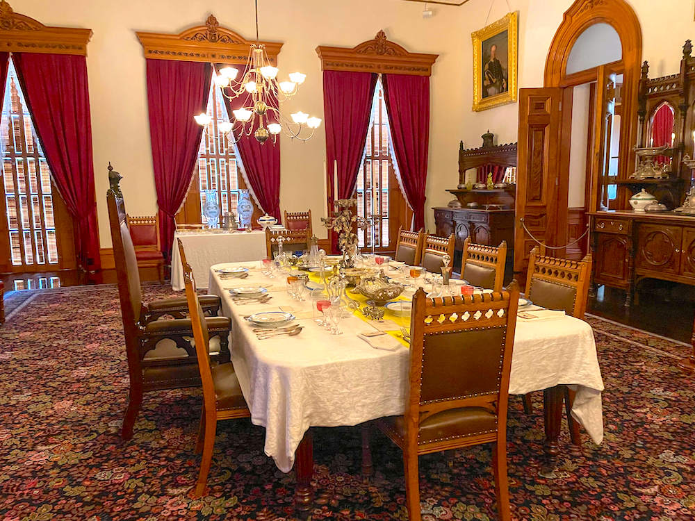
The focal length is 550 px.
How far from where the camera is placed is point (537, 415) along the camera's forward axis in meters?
3.19

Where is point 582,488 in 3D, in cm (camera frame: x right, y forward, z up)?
(105, 243, -101)

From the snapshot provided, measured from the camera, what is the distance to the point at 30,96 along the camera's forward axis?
24.7 feet

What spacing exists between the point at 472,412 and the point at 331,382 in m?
0.56

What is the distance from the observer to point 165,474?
2594 mm

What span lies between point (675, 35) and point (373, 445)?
5252 mm

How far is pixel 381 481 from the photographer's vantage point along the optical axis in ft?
8.18

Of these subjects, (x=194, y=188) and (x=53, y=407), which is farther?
(x=194, y=188)

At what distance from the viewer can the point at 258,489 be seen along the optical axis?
2.44m

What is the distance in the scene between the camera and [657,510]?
227 cm

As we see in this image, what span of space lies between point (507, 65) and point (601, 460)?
6658 millimetres

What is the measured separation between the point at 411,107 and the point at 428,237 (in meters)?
5.43

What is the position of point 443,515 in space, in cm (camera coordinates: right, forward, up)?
(40, 225, -105)

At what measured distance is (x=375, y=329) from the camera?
2.41 metres

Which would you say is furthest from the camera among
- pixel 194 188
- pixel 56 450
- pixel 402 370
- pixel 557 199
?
pixel 194 188

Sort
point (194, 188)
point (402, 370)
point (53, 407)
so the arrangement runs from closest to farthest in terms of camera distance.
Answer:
point (402, 370) < point (53, 407) < point (194, 188)

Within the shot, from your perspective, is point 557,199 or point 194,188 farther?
point 194,188

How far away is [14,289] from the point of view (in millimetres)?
6996

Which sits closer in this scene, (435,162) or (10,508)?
(10,508)

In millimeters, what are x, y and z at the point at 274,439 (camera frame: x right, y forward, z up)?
(-278, 2070, -678)

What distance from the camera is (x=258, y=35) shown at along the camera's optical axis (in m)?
8.37

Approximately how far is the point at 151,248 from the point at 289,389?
232 inches

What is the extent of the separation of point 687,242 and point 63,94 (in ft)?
25.7
